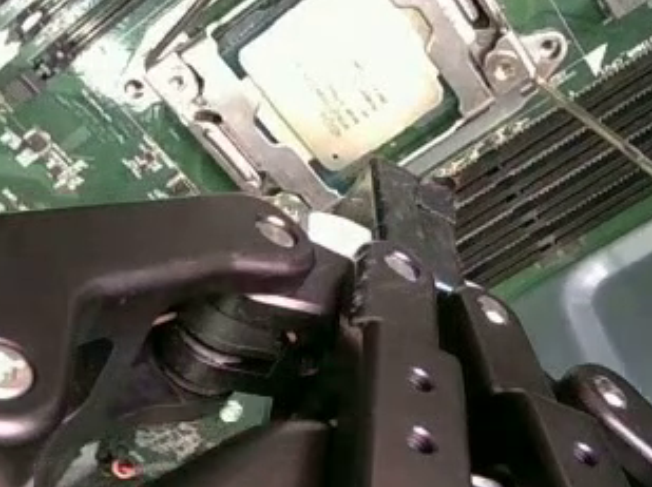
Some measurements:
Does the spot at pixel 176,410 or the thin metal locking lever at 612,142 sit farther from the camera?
Looks like the thin metal locking lever at 612,142.

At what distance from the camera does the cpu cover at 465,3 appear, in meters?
I'd estimate 0.207m.

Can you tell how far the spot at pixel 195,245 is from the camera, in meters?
I'd estimate 0.102m.

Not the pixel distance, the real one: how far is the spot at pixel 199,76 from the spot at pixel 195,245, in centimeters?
Best guess: 12.2cm.

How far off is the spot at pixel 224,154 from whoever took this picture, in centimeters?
The camera is 22.6cm from the spot at pixel 224,154.

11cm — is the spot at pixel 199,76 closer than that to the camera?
no

